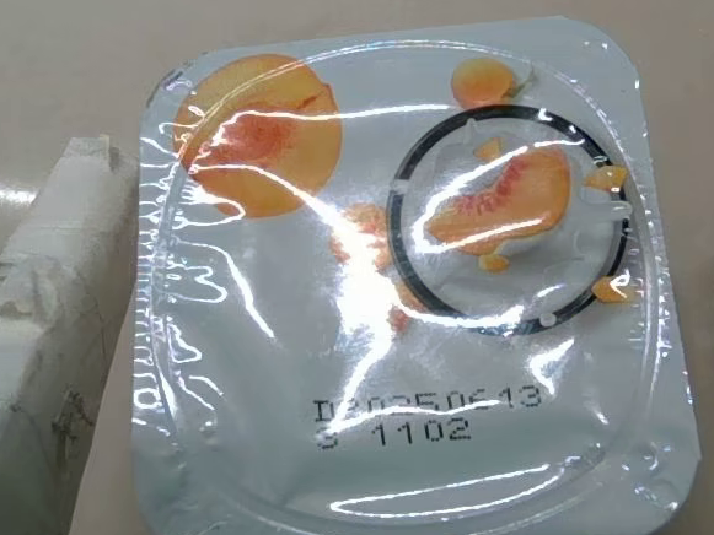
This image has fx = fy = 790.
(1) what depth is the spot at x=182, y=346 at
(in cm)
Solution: 9.9 centimetres
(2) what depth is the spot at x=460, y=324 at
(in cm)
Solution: 9.5 centimetres
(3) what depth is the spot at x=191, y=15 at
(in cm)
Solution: 18.5 centimetres
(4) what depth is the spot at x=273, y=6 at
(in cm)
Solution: 18.2 centimetres
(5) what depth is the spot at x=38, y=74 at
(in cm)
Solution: 18.7 centimetres
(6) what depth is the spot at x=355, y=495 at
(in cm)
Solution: 9.1 centimetres
